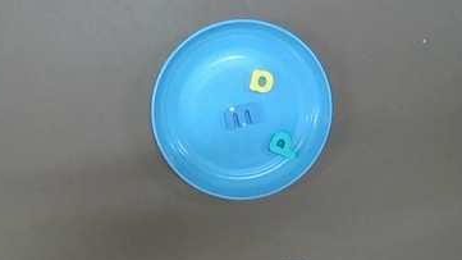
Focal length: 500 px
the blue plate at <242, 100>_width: 197 millimeters
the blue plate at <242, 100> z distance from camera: 555 millimeters
